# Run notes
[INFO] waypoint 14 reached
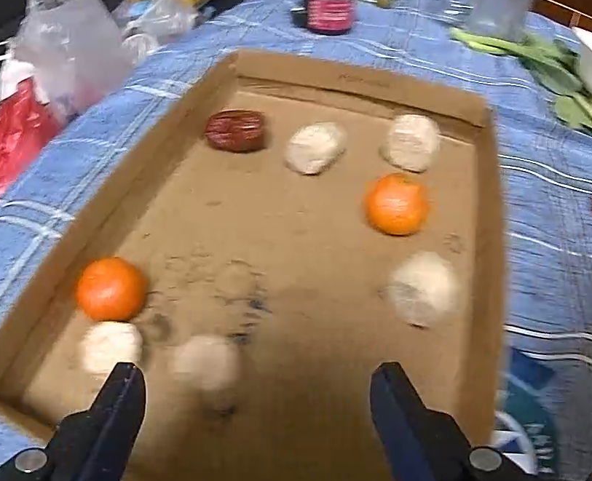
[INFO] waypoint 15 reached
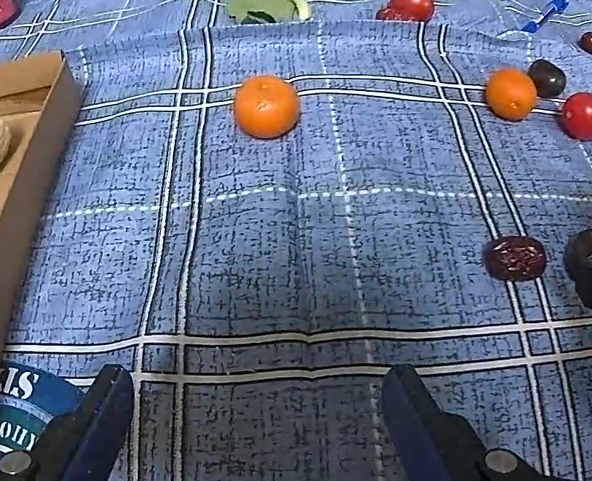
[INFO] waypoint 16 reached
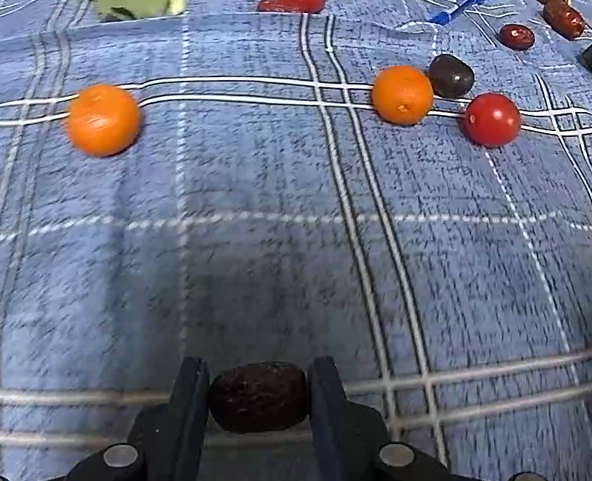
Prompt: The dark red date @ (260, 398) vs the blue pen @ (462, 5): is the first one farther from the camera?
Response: nope

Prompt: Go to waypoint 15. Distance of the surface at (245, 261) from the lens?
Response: The camera sees the surface at (245, 261) at a depth of 18.2 cm.

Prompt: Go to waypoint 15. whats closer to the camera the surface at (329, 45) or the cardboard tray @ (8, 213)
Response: In the depth comparison of the surface at (329, 45) and the cardboard tray @ (8, 213), the closer one is the cardboard tray @ (8, 213).

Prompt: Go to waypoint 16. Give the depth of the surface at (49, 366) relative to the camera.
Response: Seen from the camera, the surface at (49, 366) lies at a depth of 13.2 cm.

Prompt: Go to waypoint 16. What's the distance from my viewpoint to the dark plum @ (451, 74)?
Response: Along the camera's viewing axis, the dark plum @ (451, 74) is 22.7 cm out.

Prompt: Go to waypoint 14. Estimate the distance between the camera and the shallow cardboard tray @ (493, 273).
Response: Looking through the camera, the shallow cardboard tray @ (493, 273) is about 20.8 cm away.

